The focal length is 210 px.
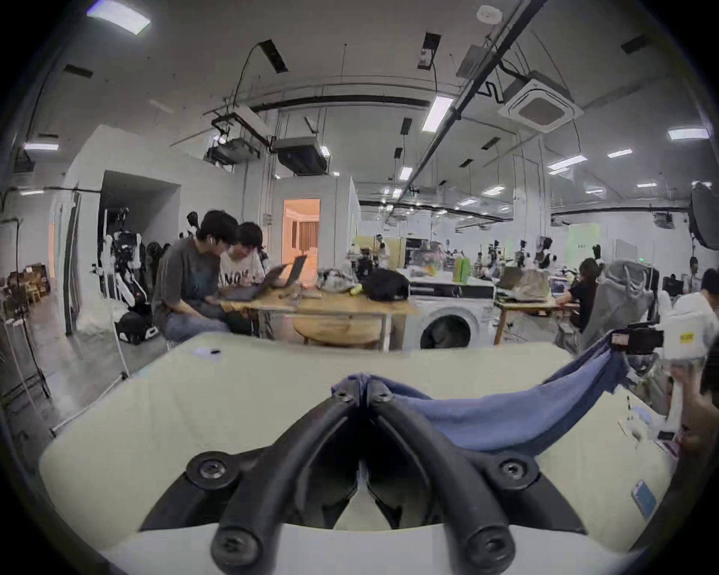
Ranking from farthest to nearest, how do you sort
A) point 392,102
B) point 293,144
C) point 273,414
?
point 293,144 > point 392,102 > point 273,414

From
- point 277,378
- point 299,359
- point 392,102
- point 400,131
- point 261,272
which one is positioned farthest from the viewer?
point 400,131

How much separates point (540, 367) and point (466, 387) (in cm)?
44.4

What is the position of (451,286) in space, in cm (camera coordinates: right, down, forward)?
(53.7, -0.8, 118.1)

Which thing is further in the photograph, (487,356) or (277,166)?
(277,166)

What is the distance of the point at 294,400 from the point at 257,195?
19.499 feet

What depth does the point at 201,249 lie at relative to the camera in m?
1.023

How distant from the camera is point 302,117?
197.88 inches

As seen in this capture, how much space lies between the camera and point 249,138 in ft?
13.553

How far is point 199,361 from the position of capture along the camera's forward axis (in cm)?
64.4

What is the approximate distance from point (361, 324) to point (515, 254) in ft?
16.459

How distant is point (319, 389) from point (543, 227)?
23.844ft

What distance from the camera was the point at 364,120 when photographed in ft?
17.488

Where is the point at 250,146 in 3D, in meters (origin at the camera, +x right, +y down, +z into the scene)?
(-2.742, -3.573, 4.130)

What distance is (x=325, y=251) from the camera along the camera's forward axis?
5998 millimetres

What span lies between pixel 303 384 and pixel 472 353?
75.6 centimetres

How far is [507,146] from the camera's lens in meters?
5.090

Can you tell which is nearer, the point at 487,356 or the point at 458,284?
the point at 487,356

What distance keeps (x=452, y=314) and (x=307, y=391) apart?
0.957 meters

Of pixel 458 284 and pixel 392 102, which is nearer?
pixel 458 284

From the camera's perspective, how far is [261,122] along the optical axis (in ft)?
9.629

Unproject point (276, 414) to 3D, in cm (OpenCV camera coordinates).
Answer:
(-22.4, 33.9, 47.8)

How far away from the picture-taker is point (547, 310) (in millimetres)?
1150
